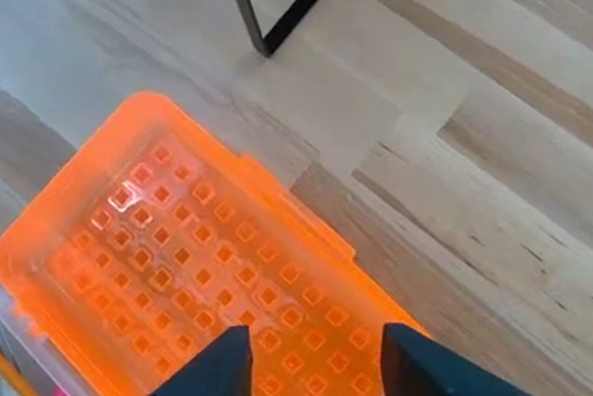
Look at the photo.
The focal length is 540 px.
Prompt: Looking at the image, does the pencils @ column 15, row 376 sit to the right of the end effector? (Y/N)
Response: N

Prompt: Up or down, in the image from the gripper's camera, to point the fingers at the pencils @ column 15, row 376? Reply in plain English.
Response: Nudge it down.

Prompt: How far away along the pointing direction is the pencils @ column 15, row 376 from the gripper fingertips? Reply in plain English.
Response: Something like 15.4 cm.

